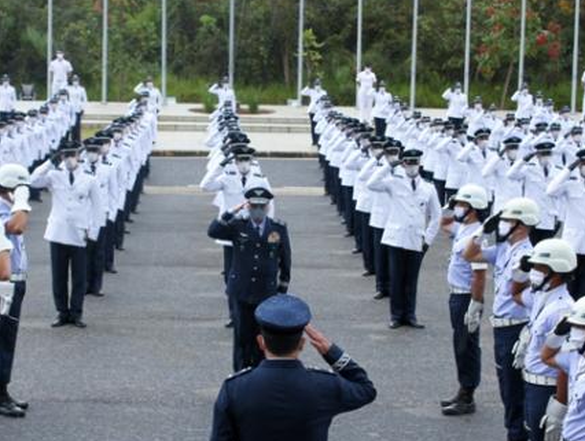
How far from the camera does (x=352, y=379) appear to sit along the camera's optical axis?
18.0 feet

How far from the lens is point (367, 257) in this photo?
16.9 m

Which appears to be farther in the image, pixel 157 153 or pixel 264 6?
pixel 264 6

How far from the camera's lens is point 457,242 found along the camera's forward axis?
10.5 metres

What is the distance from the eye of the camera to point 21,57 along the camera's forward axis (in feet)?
154

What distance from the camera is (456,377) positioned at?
38.1 feet

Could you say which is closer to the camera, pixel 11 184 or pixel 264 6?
pixel 11 184

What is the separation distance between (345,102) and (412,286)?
31.7m

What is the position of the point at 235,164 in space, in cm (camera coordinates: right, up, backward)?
(-63, 63, -1432)

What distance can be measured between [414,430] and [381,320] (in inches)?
167

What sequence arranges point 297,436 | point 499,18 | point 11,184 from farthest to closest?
point 499,18, point 11,184, point 297,436

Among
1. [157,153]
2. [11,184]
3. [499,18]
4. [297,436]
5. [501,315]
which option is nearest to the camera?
[297,436]

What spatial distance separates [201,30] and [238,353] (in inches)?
1523

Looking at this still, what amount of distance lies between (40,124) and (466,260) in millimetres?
16327

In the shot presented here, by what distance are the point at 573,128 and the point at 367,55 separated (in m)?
25.8

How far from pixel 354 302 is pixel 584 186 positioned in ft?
9.78

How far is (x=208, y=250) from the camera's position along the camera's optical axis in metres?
18.6

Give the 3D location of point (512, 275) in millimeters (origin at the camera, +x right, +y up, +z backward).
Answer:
(1489, -372, -8749)

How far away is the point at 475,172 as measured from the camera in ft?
67.4

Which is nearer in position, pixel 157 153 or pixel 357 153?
pixel 357 153

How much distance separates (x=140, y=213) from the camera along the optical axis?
22429mm

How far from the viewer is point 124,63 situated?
4578cm

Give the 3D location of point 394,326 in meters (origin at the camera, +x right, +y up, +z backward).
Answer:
(1.09, -1.13, -13.77)
